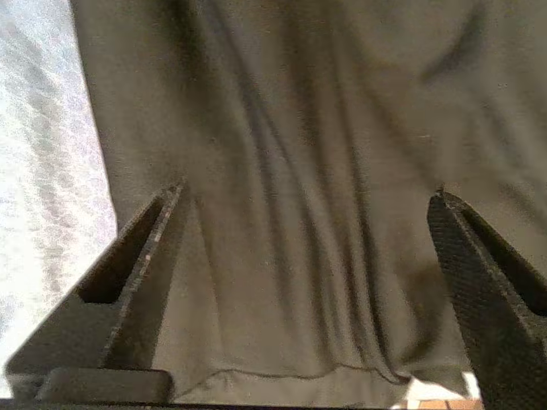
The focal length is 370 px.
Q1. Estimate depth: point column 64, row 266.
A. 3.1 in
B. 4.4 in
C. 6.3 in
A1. C

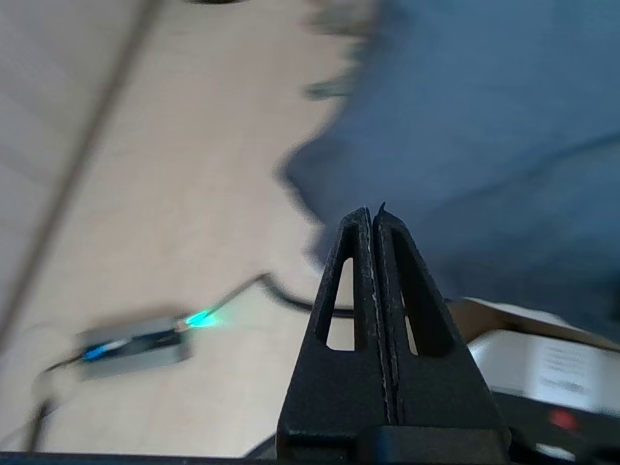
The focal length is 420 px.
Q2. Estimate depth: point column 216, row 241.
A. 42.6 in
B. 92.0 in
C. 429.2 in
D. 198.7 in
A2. A

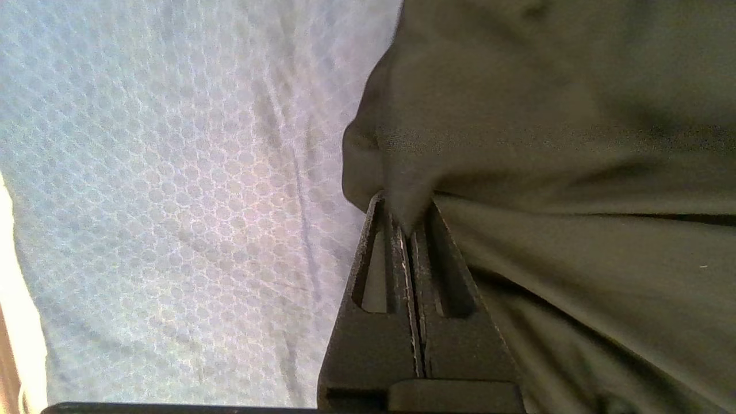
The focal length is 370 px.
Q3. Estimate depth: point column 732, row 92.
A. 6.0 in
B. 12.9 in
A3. A

